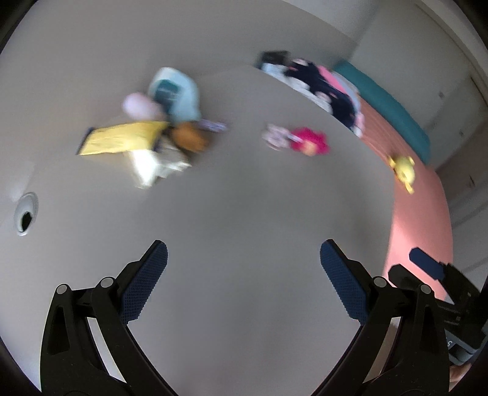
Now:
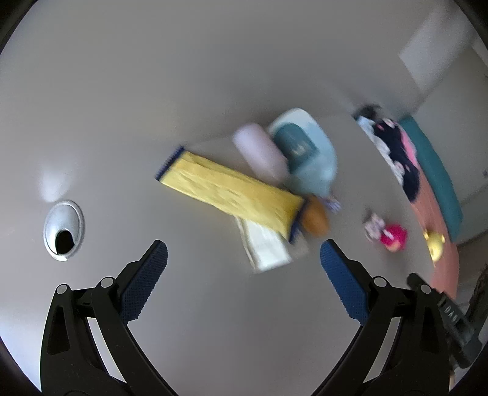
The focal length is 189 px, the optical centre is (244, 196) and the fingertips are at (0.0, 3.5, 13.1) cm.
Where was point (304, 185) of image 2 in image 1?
[178, 117]
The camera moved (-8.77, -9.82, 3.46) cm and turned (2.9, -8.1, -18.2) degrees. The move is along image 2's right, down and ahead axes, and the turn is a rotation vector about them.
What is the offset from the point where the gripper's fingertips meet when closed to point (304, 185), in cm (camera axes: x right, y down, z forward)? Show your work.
Same point in image 1: (178, 117)
Lens distortion: too large to triangulate
Depth ~ 20.5 cm
Right of the camera ~ 6.8 cm
Down from the camera ~ -1.2 cm
Offset = (right, down, depth) - fingertips = (6.8, -1.2, 20.5) - (0.0, 3.5, 13.1) = (6.8, -4.7, 7.4) cm
Between the fingers? no
